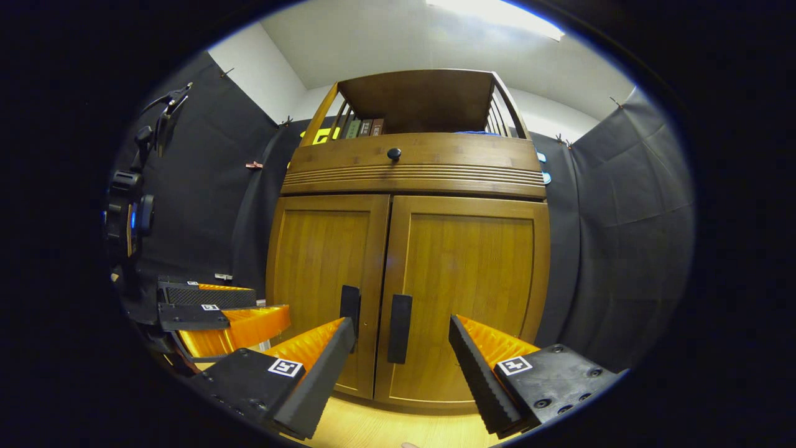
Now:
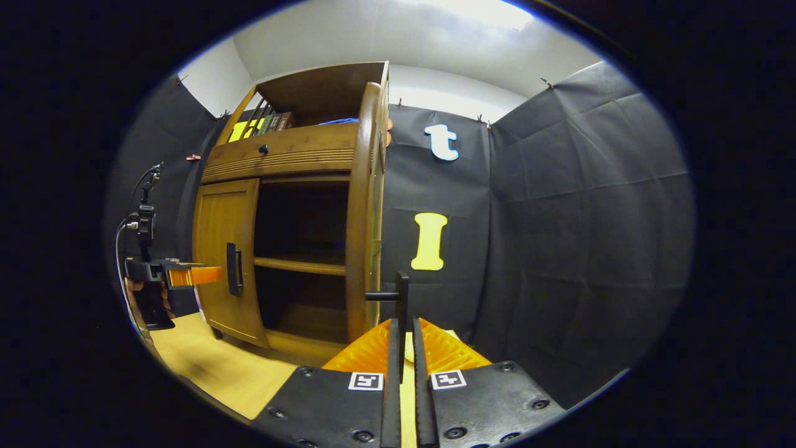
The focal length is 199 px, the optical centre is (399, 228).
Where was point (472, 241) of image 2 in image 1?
[565, 268]
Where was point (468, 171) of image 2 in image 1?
[559, 195]
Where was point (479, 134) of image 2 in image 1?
[562, 155]
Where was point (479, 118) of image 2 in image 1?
[558, 137]
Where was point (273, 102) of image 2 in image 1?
[356, 106]
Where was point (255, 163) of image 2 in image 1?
[380, 173]
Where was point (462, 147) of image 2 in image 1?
[551, 169]
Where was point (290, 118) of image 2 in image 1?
[383, 126]
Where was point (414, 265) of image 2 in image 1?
hidden
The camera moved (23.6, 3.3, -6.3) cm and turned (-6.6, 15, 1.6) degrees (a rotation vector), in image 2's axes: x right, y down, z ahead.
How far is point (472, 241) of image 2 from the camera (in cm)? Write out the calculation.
Match in image 1: (565, 268)
Lens distortion: too large to triangulate
Depth ≈ 100.8 cm
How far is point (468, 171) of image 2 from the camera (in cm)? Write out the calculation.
Match in image 1: (559, 195)
Lens distortion: too large to triangulate
Depth ≈ 102.6 cm
